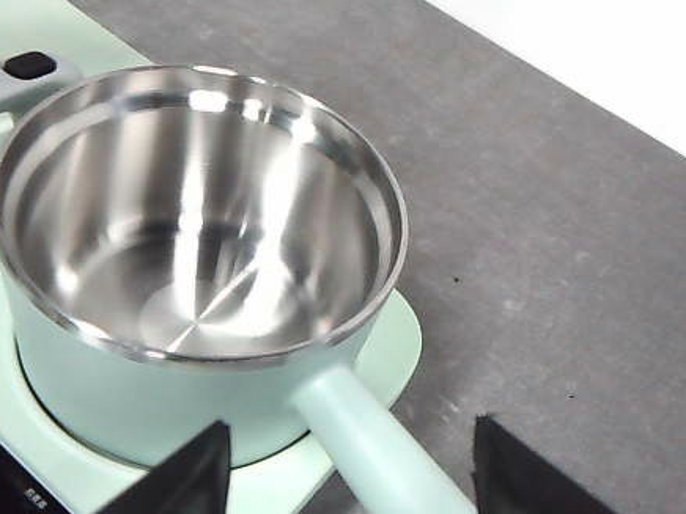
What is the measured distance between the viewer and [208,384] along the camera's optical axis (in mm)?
238

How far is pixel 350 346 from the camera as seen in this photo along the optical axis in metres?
0.259

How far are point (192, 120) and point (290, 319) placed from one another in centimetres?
10.4

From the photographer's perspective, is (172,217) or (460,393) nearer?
(172,217)

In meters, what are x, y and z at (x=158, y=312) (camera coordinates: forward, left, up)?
(0.341, 0.089, -0.027)

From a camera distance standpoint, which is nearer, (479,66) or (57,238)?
(57,238)

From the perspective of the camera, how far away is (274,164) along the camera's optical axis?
338 millimetres

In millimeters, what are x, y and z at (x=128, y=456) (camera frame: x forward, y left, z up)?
(285, 86, -80)

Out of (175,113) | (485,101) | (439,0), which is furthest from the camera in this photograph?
(439,0)

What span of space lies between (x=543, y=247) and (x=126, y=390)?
1.173ft

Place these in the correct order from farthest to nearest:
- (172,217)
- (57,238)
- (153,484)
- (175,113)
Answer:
(172,217) > (175,113) > (57,238) > (153,484)

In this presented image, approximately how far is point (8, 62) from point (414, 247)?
27.3cm

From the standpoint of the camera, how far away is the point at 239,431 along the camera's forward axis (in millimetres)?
267

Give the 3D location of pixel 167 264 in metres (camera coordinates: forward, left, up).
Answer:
(0.349, 0.086, -0.004)

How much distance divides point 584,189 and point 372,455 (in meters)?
0.402

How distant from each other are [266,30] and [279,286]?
347mm

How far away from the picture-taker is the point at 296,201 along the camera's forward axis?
0.339 m

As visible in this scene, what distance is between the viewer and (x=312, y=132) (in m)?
0.319

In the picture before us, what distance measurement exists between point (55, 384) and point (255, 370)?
88 millimetres

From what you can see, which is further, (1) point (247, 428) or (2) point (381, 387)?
(2) point (381, 387)

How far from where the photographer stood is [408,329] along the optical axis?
0.368 metres

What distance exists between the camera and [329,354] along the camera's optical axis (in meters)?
0.251

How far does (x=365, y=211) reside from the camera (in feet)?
0.997
